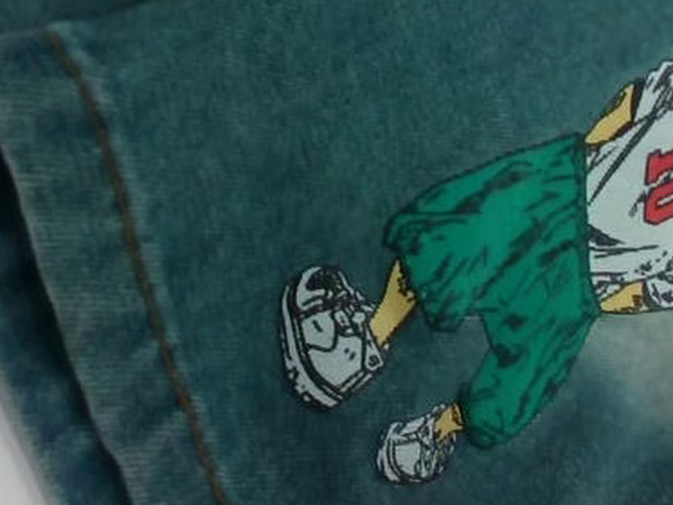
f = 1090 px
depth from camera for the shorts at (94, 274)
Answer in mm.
179 millimeters
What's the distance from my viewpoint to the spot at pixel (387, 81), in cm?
21.1 centimeters
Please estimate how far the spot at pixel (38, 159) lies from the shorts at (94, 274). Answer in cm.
2.1 centimeters
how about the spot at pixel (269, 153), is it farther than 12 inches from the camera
no
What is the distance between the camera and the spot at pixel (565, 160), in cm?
23.4 centimeters
